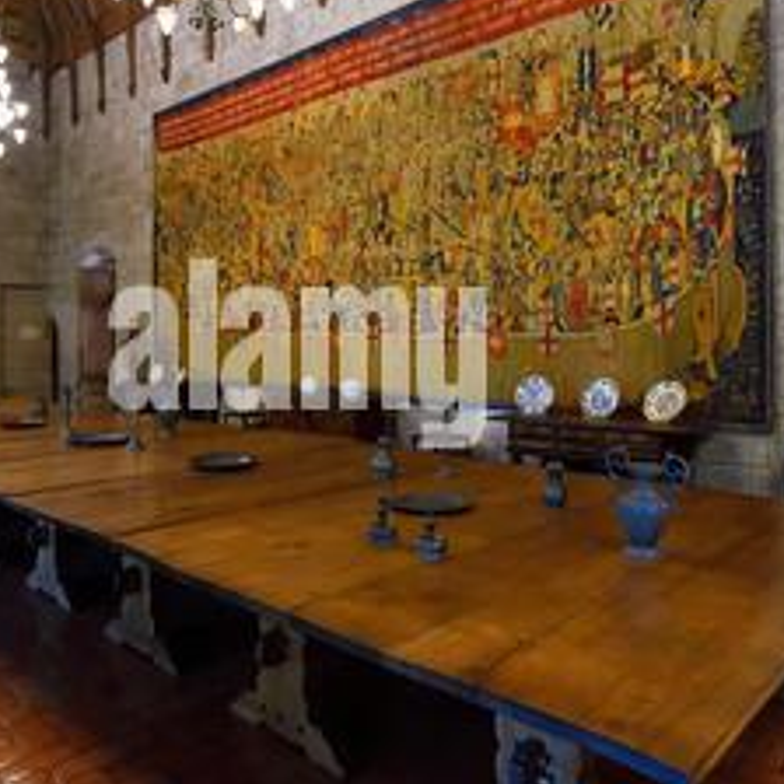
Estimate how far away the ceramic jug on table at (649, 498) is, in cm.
177.2
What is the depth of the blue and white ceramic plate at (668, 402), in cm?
440.2
